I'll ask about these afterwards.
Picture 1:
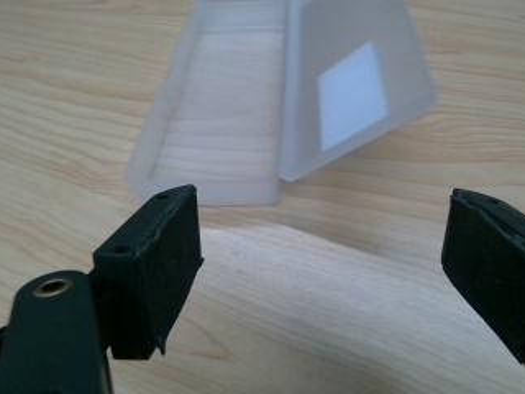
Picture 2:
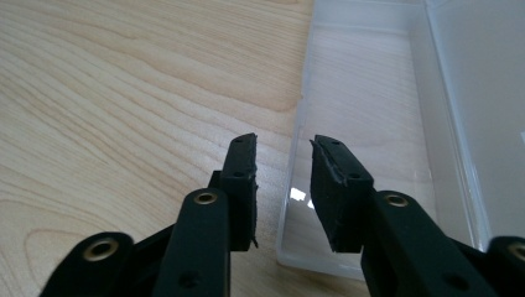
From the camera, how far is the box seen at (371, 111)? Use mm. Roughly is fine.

153 mm

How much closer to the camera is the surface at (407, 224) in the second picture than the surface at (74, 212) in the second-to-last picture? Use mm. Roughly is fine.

124 mm

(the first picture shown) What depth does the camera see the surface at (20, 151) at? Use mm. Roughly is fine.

216 mm

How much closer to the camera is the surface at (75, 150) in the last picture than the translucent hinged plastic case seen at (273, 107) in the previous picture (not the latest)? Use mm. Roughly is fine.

74 mm

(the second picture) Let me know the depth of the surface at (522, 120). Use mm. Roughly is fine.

147 mm

